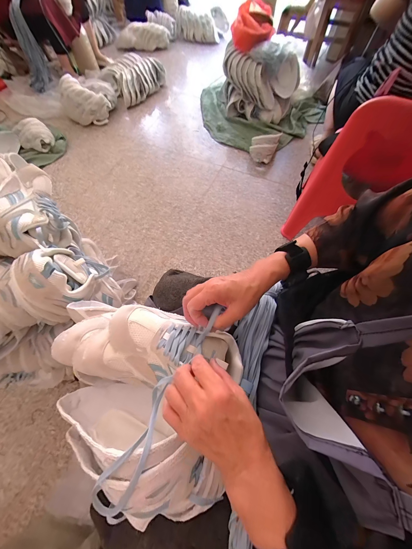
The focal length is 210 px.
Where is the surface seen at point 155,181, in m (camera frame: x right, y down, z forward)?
(-0.293, -0.534, 1.227)

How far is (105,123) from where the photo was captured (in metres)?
1.47

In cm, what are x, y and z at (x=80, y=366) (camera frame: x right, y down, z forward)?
(-19.2, 14.1, 32.7)

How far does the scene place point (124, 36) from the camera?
1843 millimetres

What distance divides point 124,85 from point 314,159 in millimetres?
1419

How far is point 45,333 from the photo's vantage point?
1.758 feet

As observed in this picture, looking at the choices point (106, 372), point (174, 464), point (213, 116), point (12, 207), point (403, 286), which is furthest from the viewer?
point (213, 116)

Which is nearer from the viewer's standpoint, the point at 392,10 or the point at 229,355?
the point at 229,355

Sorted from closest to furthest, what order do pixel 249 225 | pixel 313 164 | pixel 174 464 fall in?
pixel 174 464, pixel 249 225, pixel 313 164

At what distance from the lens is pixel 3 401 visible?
0.76m

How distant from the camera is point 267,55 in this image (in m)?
1.24

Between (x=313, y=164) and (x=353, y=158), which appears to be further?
(x=313, y=164)

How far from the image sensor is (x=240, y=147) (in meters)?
1.35

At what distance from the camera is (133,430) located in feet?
1.13

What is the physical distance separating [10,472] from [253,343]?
0.91m

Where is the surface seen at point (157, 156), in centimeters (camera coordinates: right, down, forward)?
(-30.5, -75.0, 134.5)

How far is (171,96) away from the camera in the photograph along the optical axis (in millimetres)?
1655

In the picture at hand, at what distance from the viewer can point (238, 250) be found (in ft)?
3.32

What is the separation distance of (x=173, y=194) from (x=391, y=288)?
1118 millimetres

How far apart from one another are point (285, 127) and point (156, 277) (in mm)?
1283

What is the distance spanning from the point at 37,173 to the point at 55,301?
325 millimetres

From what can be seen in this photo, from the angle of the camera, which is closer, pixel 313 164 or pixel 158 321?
pixel 158 321

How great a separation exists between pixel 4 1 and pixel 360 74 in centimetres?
225.4
